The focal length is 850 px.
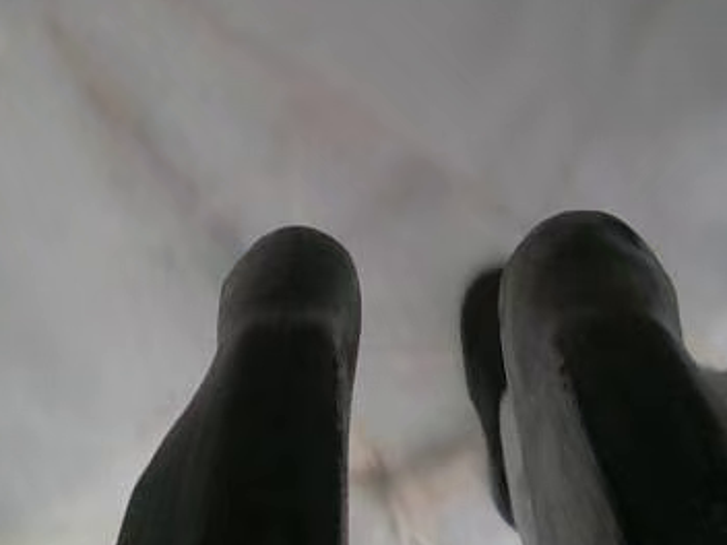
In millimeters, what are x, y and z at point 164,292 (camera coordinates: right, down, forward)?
(-138, 13, 587)

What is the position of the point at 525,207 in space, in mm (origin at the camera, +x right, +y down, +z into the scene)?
(109, -44, 560)

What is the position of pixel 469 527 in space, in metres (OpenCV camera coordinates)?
(0.073, 0.175, 0.585)

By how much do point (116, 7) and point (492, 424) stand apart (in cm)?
38.1

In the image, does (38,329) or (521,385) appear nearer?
(521,385)

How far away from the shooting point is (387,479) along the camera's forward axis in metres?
0.586

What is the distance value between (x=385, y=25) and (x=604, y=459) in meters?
0.517

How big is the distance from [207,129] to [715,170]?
1.118 feet

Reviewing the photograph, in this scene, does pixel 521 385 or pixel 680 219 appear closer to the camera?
pixel 521 385

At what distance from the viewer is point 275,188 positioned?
1.872 ft

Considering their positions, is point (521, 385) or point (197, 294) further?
point (197, 294)

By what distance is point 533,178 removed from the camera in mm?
558

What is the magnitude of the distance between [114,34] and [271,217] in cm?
16.5

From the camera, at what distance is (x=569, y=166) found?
555 millimetres

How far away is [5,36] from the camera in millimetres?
574

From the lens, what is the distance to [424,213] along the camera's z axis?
22.25 inches

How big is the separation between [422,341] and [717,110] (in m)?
0.249

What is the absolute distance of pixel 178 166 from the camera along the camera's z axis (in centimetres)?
57.4

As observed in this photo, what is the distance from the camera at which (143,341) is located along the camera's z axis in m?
0.593

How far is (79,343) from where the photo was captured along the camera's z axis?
598mm

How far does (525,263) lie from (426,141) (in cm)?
47.3
